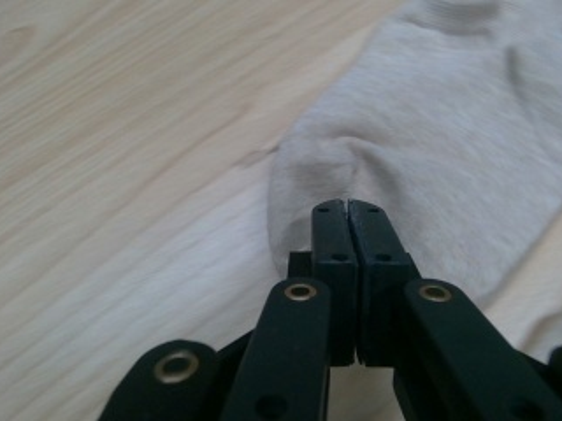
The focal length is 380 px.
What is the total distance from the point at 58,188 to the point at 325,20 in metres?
0.12

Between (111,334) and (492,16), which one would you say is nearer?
(111,334)

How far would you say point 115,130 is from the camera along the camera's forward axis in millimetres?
142

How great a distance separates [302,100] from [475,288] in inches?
3.31

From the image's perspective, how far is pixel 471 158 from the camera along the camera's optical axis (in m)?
0.12

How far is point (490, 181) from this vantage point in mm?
116

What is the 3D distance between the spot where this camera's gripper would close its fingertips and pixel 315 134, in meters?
0.03

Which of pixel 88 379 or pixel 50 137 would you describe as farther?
pixel 50 137

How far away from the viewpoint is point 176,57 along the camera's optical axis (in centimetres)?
15.2

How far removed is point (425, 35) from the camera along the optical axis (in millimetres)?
141

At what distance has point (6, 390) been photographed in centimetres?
11.2

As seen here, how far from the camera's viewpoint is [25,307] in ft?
0.40

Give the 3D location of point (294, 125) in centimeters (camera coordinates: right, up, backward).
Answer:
(0.5, 3.0, -13.3)

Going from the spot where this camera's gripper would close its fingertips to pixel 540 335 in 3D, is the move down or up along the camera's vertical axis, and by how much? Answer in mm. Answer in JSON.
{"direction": "down", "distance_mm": 27}

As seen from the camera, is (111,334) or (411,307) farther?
(111,334)

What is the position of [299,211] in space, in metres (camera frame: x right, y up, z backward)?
(0.005, 0.000, -0.102)

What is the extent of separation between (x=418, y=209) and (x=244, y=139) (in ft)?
0.21

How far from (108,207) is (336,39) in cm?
10.3

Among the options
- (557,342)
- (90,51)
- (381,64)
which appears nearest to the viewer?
(557,342)

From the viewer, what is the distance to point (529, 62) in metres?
0.13

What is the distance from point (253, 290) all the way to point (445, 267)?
0.05m

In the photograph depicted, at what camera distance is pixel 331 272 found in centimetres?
7.5

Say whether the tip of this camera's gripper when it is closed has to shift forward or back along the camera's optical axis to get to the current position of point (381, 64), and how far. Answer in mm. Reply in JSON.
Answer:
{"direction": "forward", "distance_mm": 25}

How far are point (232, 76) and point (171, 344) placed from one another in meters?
0.11

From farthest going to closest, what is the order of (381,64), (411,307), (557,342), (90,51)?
(90,51) → (381,64) → (557,342) → (411,307)

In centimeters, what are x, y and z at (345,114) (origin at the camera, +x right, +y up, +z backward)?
(2.0, 2.9, -11.5)

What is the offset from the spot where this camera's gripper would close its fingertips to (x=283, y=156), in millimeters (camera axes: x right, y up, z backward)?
(-17, 24, -5)
